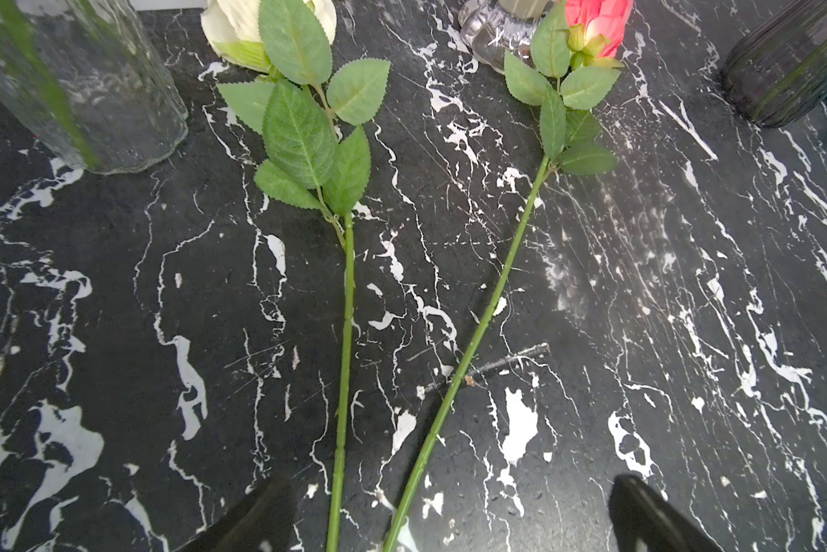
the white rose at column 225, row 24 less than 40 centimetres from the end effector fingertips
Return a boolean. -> True
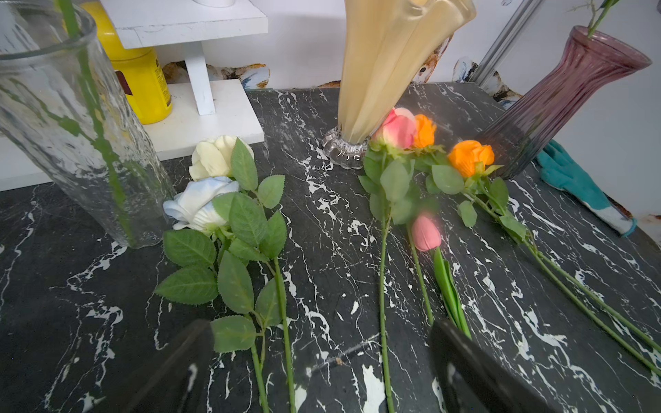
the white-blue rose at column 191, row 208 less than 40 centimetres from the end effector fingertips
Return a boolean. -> True
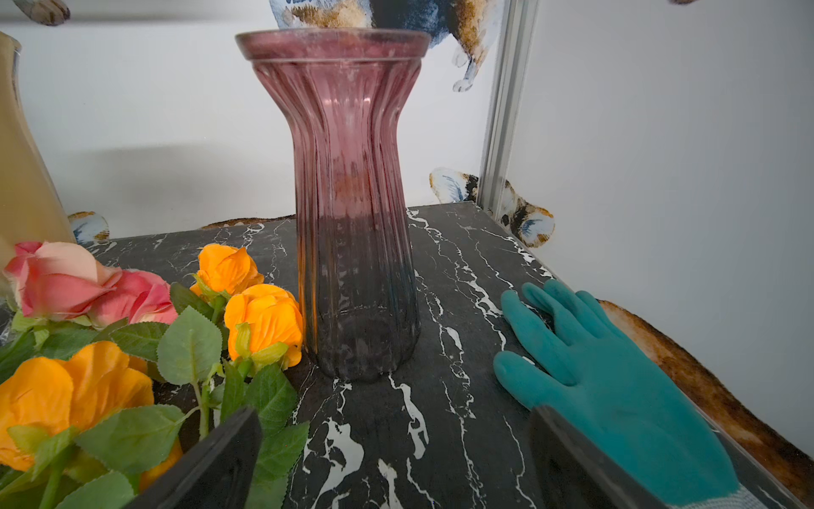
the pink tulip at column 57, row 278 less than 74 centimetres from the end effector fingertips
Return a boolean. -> True
